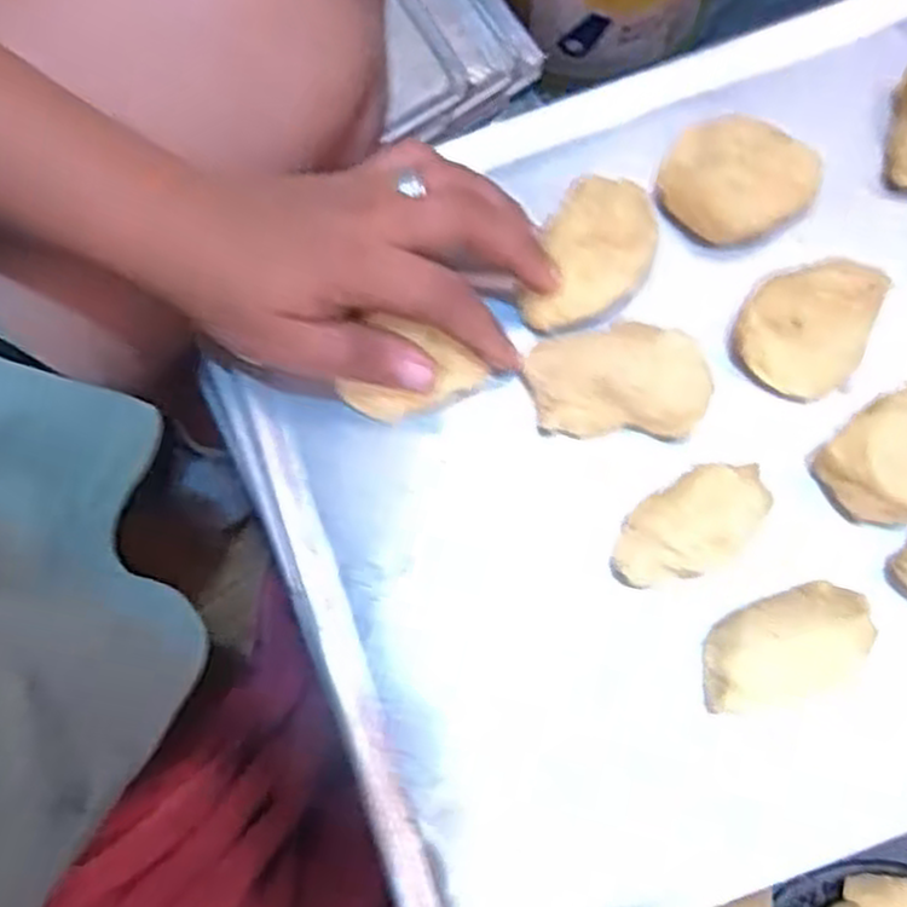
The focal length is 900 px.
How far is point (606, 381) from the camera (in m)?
0.343
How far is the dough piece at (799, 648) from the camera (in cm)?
33.1
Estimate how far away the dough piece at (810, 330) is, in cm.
35.6
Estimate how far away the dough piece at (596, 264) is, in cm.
36.2
